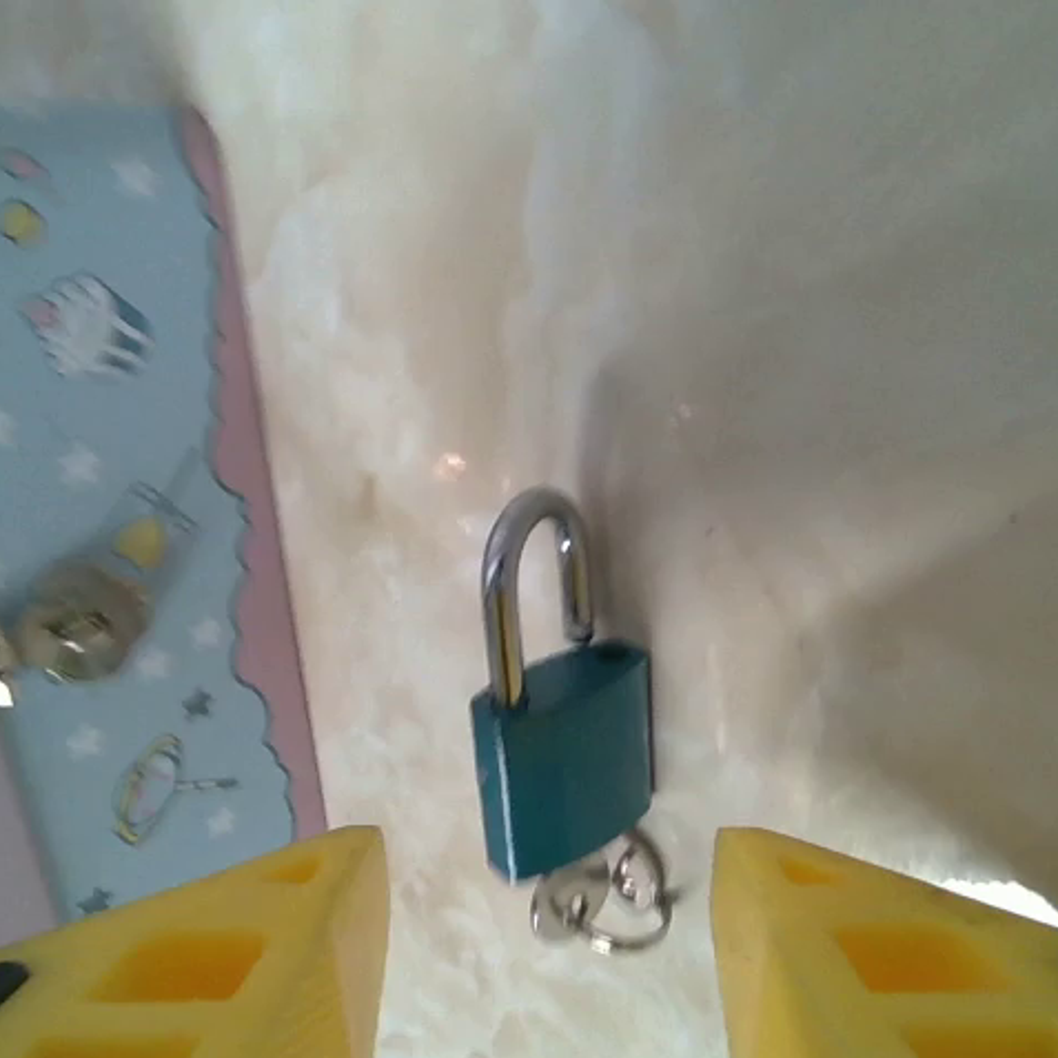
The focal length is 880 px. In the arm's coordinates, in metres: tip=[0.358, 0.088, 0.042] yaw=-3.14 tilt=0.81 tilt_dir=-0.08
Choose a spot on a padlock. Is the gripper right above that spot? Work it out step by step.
Padlock: at (566, 757)
Spot straight below the gripper: (719, 753)
Gap right in the picture ≈ -0.011 m
Gap up in the picture ≈ 0.002 m
Picture right, in the arm's axes = (cos(yaw), sin(yaw)) = (cos(-3.14), sin(-3.14)) = (-1.000, -0.002)
Picture up, in the arm's axes = (-sin(yaw), cos(yaw)) = (0.002, -1.000)
Move = gap right · picture right + gap up · picture up = -0.011 · (-1.000, -0.002) + 0.002 · (0.002, -1.000) = (0.011, -0.002) m
Goal = tip + move = (0.358, 0.088) + (0.011, -0.002) = (0.369, 0.086) m
Length of the move = √(0.011² + (-0.002)²) = 0.011 m
Lined up (within 0.02 m)? 0.011 < 0.02, so yes
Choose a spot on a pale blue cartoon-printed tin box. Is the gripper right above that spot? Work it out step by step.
Pale blue cartoon-printed tin box: at (60, 511)
Spot straight below the gripper: (719, 753)
Gap right in the picture ≈ -0.107 m
Gap up in the picture ≈ 0.016 m
Picture right, in the arm's axes = (cos(yaw), sin(yaw)) = (cos(-3.14), sin(-3.14)) = (-1.000, -0.002)
Picture up, in the arm's axes = (-sin(yaw), cos(yaw)) = (0.002, -1.000)
Move = gap right · picture right + gap up · picture up = -0.107 · (-1.000, -0.002) + 0.016 · (0.002, -1.000) = (0.107, -0.016) m
Goal = tip + move = (0.358, 0.088) + (0.107, -0.016) = (0.465, 0.072) m
Length of the move = √(0.107² + (-0.016)²) = 0.108 m
Lined up (within 0.02 m)? 0.108 ≥ 0.02, so no
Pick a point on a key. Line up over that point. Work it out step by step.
Key: at (595, 897)
Spot straight below the gripper: (719, 753)
Gap right in the picture ≈ -0.019 m
Gap up in the picture ≈ -0.036 m
Picture right, in the arm's axes = (cos(yaw), sin(yaw)) = (cos(-3.14), sin(-3.14)) = (-1.000, -0.002)
Picture up, in the arm's axes = (-sin(yaw), cos(yaw)) = (0.002, -1.000)
Move = gap right · picture right + gap up · picture up = -0.019 · (-1.000, -0.002) + (-0.036) · (0.002, -1.000) = (0.019, 0.036) m
Goal = tip + move = (0.358, 0.088) + (0.019, 0.036) = (0.377, 0.124) m
Length of the move = √(0.019² + 0.036²) = 0.041 m
Already lined up (within 0.02 m)? 0.041 ≥ 0.02, so no
